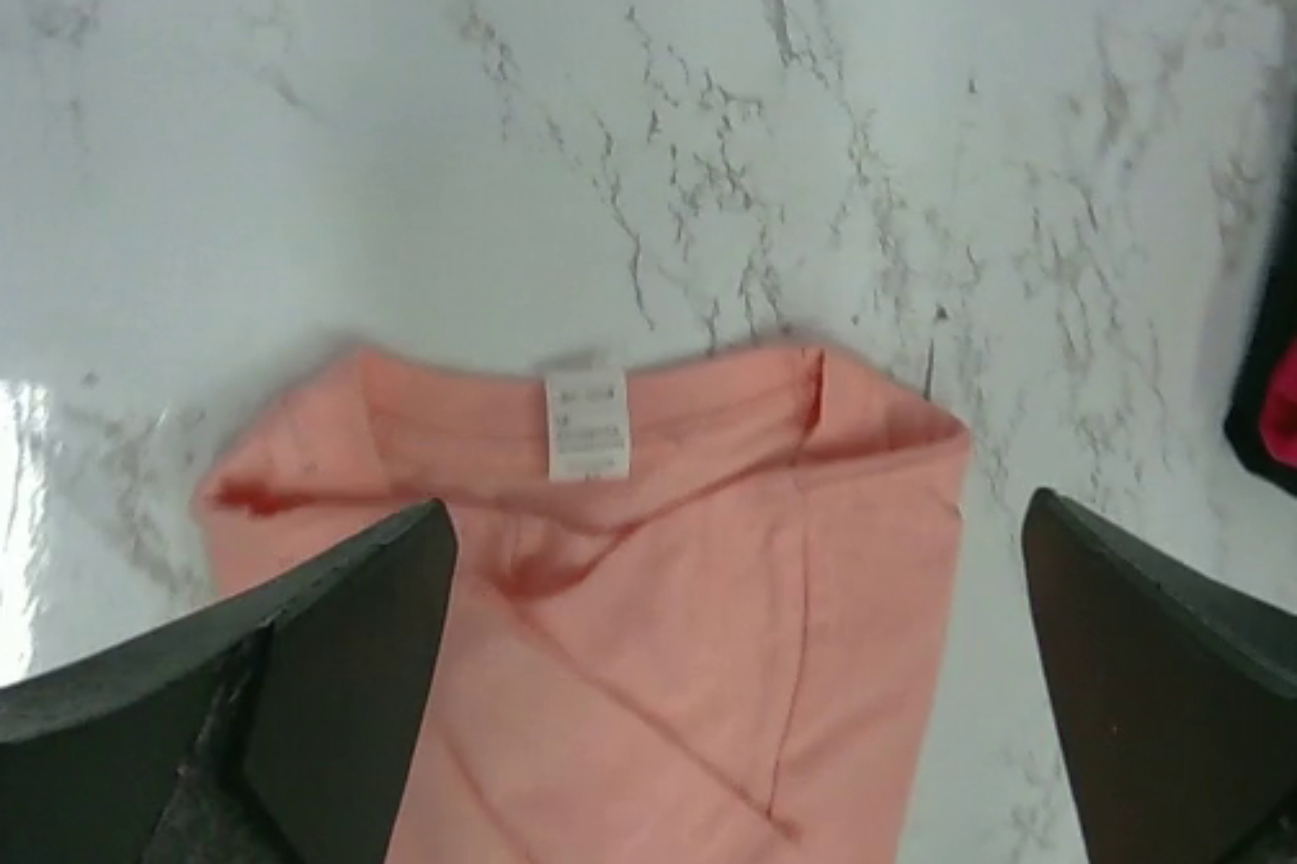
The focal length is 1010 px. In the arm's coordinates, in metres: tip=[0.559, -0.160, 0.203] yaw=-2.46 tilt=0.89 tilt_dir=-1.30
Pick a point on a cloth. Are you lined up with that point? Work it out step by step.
Cloth: at (682, 705)
Going straight down, the gripper lands at: (486, 409)
Gap right in the picture: about 0.065 m
Gap up in the picture: about -0.107 m
Picture right, in the arm's axes = (cos(yaw), sin(yaw)) = (cos(-2.46), sin(-2.46)) = (-0.777, -0.630)
Picture up, in the arm's axes = (-sin(yaw), cos(yaw)) = (0.630, -0.777)
Move = gap right * picture right + gap up * picture up = 0.065 * (-0.777, -0.630) + (-0.107) * (0.630, -0.777) = (-0.118, 0.042) m
Target = tip + move = (0.559, -0.160) + (-0.118, 0.042) = (0.441, -0.118) m
Distance to move = sqrt((-0.118)^2 + 0.042^2) = 0.125 m
Lined up (within 0.02 m)? 0.125 >= 0.02, so no
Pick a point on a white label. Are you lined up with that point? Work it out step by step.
White label: at (589, 426)
Going straight down, the gripper lands at: (486, 409)
Gap right in the picture: about 0.032 m
Gap up in the picture: about -0.008 m
Picture right, in the arm's axes = (cos(yaw), sin(yaw)) = (cos(-2.46), sin(-2.46)) = (-0.777, -0.630)
Picture up, in the arm's axes = (-sin(yaw), cos(yaw)) = (0.630, -0.777)
Move = gap right * picture right + gap up * picture up = 0.032 * (-0.777, -0.630) + (-0.008) * (0.630, -0.777) = (-0.030, -0.014) m
Target = tip + move = (0.559, -0.160) + (-0.030, -0.014) = (0.529, -0.174) m
Distance to move = sqrt((-0.030)^2 + (-0.014)^2) = 0.033 m
Lined up (within 0.02 m)? 0.033 >= 0.02, so no
